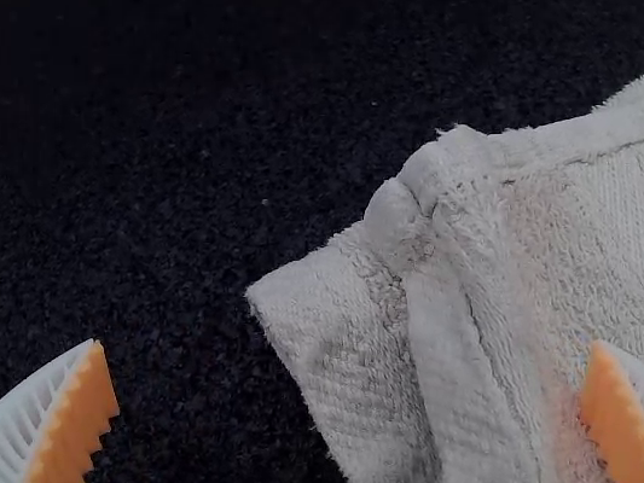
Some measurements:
Operator: Which one is more in the foreground, the towel at (x=477, y=349) or the surface at (x=322, y=144)?
Robot: The towel at (x=477, y=349).
Operator: Let me know the depth of the surface at (x=1, y=314).
Robot: 14.9 centimetres.
Operator: How far does the surface at (x=301, y=164) lie from the point of view of this shot?
Robot: 16.1 centimetres.
Operator: Camera-to-surface at (x=212, y=50) range?
Robot: 18.4 centimetres.
Operator: Depth of the surface at (x=193, y=448) from the viewer?
Robot: 13.0 centimetres.
Operator: Camera distance of the surface at (x=361, y=12)?
Robot: 18.7 centimetres.
